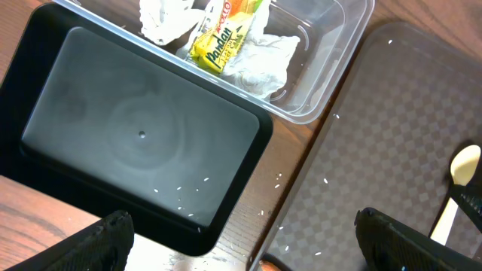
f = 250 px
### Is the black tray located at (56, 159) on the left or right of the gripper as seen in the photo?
Left!

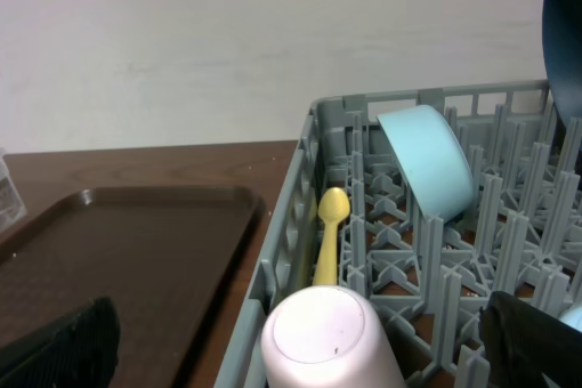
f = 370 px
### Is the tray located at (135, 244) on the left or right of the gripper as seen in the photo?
Left!

